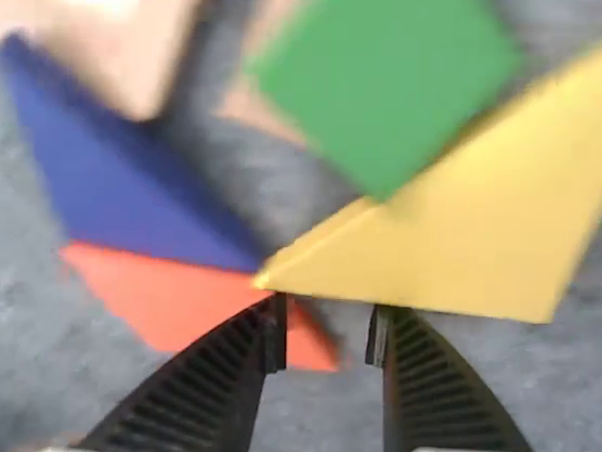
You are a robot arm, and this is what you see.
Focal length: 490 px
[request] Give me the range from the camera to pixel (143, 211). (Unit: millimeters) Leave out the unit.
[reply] 106
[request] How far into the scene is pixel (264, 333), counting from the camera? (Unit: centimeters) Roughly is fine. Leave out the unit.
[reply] 11
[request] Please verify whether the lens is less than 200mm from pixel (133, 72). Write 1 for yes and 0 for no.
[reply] 1
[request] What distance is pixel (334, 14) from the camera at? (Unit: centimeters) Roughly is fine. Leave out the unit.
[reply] 8
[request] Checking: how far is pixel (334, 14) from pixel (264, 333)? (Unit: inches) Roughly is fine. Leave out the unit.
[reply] 3
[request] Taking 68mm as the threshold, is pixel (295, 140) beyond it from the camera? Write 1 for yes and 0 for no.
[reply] 1
